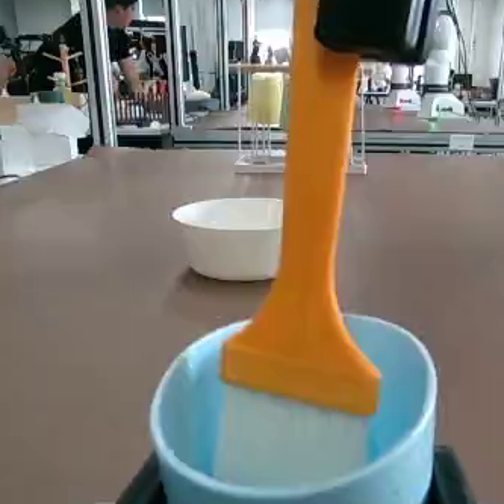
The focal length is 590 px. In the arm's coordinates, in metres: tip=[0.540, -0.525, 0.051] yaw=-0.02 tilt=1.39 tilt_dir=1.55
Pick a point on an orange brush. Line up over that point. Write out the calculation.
Orange brush: pixel (306, 255)
Going straight down, the gripper lands at: (309, 466)
Error right in the picture ~ 0.001 m
Error up in the picture ~ -0.015 m (measured in the arm's xy plane; from this camera angle, the point appears above the landing spot)
Picture right, in the arm's axes = (cos(yaw), sin(yaw)) = (cos(-0.02), sin(-0.02)) = (1.000, -0.020)
Picture up, in the arm's axes = (-sin(yaw), cos(yaw)) = (0.020, 1.000)
Move = error right * picture right + error up * picture up = 0.001 * (1.000, -0.020) + (-0.015) * (0.020, 1.000) = (0.001, -0.015) m
Target = tip + move = (0.540, -0.525) + (0.001, -0.015) = (0.541, -0.540) m
Length of the move = sqrt(0.001**2 + (-0.015)**2) = 0.015 m
Lined up before moving (within 0.02 m)? 0.015 < 0.02, so yes
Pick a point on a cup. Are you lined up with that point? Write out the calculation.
Cup: pixel (297, 497)
Going straight down, the gripper lands at: (309, 466)
Error right in the picture ~ 0.002 m
Error up in the picture ~ -0.049 m
Picture right, in the arm's axes = (cos(yaw), sin(yaw)) = (cos(-0.02), sin(-0.02)) = (1.000, -0.020)
Picture up, in the arm's axes = (-sin(yaw), cos(yaw)) = (0.020, 1.000)
Move = error right * picture right + error up * picture up = 0.002 * (1.000, -0.020) + (-0.049) * (0.020, 1.000) = (0.001, -0.049) m
Target = tip + move = (0.540, -0.525) + (0.001, -0.049) = (0.541, -0.574) m
Length of the move = sqrt(0.001**2 + (-0.049)**2) = 0.049 m
Lined up (within 0.02 m)? 0.049 >= 0.02, so no
